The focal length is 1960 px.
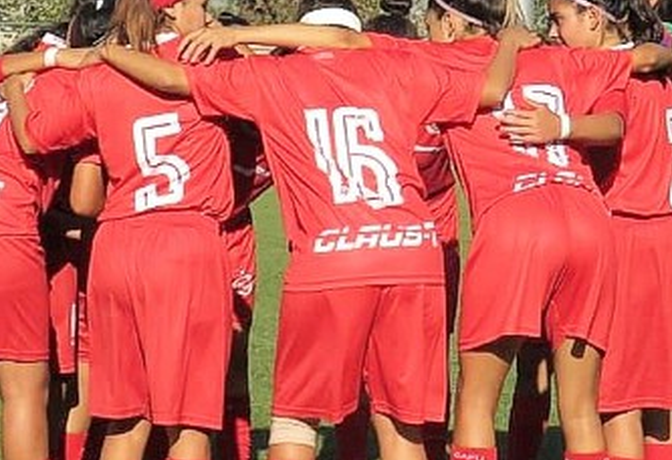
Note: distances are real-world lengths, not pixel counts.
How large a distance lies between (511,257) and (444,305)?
24 cm

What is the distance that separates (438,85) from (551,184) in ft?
1.56

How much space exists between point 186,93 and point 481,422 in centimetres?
132

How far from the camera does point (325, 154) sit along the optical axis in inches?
222

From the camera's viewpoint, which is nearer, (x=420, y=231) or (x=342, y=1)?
(x=420, y=231)

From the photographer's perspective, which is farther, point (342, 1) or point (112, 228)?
point (342, 1)

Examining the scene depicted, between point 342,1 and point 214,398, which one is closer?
point 214,398

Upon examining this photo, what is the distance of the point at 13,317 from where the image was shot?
6.12 meters

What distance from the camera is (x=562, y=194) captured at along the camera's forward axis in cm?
584

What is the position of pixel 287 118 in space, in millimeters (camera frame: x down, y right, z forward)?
(-321, -139, 5656)

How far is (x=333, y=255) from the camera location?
5599 millimetres

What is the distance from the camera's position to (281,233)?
20352 mm

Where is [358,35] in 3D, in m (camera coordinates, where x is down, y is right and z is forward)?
(-0.57, 0.07, 5.81)

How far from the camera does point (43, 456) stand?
6251 mm

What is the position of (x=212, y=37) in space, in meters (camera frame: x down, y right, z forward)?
(-0.56, -0.36, 5.70)

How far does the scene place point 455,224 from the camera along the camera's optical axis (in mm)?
7515

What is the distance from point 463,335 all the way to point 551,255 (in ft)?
1.21

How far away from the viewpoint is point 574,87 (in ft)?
19.4

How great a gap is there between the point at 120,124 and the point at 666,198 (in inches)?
68.5

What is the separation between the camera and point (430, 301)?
567cm

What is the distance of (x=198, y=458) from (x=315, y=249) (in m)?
0.77
